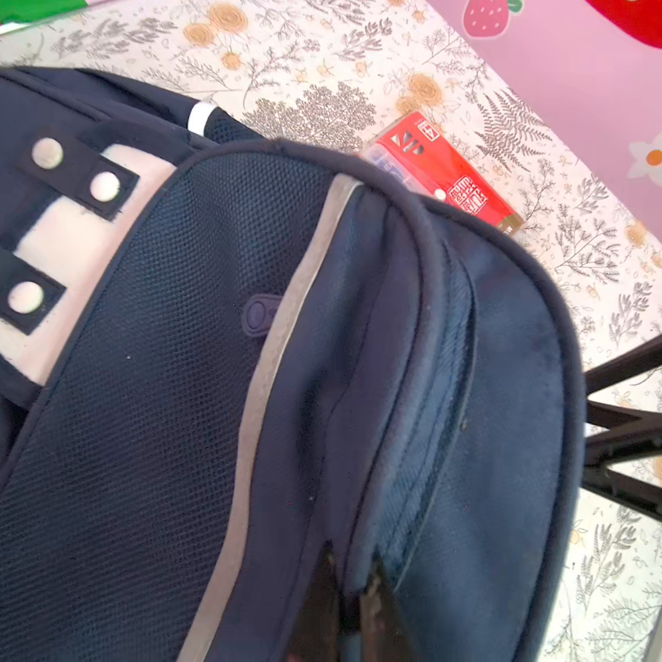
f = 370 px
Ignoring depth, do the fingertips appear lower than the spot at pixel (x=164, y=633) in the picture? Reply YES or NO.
NO
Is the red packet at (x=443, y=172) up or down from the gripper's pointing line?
up
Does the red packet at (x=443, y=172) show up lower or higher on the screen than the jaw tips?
higher
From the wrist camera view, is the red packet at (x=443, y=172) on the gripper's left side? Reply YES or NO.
NO
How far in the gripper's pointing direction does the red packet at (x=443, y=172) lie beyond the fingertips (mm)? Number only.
361
